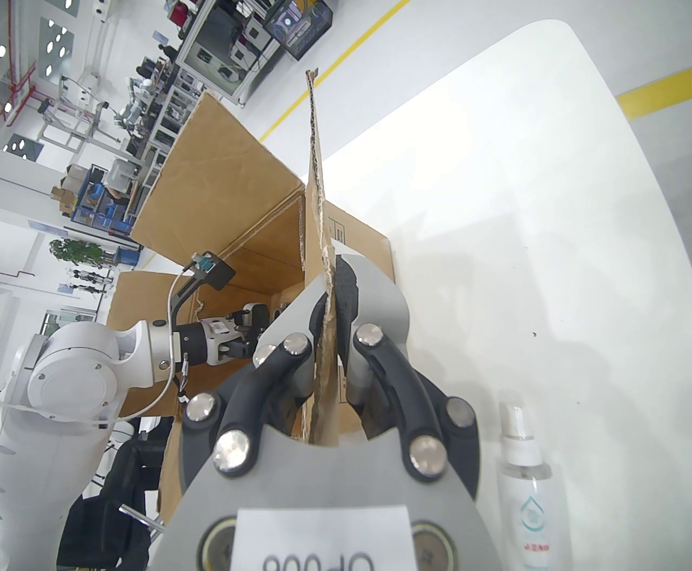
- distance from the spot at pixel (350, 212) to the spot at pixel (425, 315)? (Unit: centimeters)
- 22.9 cm
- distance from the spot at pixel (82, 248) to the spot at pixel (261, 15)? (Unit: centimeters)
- 541.2 cm
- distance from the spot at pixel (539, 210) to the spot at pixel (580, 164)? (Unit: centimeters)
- 5.7 cm
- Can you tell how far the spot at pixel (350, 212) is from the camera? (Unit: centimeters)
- 45.4 cm
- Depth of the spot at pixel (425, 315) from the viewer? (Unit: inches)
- 12.3 in
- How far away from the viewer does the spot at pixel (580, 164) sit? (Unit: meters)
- 0.231 m
